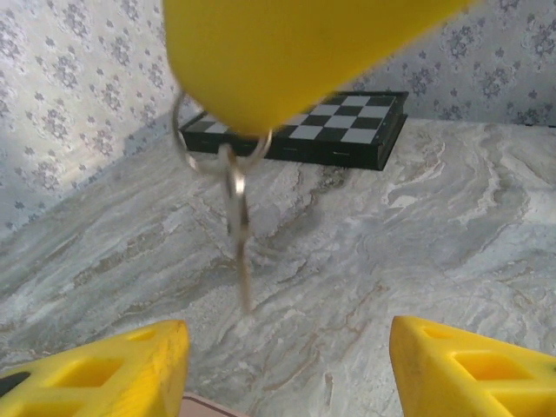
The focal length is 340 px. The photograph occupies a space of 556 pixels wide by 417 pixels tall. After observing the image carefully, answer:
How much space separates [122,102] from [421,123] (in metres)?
0.550

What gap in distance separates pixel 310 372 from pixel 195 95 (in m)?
0.265

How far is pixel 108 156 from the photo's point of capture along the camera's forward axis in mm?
648

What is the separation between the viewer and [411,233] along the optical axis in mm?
365

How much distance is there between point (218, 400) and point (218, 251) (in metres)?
0.167

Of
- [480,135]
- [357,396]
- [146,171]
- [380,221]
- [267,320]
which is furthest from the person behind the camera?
[146,171]

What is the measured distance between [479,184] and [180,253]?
1.206 ft

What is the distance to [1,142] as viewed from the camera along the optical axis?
1.637 ft

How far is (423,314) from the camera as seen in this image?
0.287 meters

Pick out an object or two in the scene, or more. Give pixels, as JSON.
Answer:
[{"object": "key", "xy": [236, 228]}]

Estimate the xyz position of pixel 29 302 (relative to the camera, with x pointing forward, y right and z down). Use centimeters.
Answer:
(37.7, -28.3, 10.5)

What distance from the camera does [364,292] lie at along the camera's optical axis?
31.5 cm

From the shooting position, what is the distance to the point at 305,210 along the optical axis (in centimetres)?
42.5

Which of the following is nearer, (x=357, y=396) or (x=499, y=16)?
(x=357, y=396)

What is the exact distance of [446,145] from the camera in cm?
48.9

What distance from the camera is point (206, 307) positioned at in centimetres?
33.2

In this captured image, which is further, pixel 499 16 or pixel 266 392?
pixel 499 16

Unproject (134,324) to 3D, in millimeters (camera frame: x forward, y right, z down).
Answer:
(329, -144, 112)
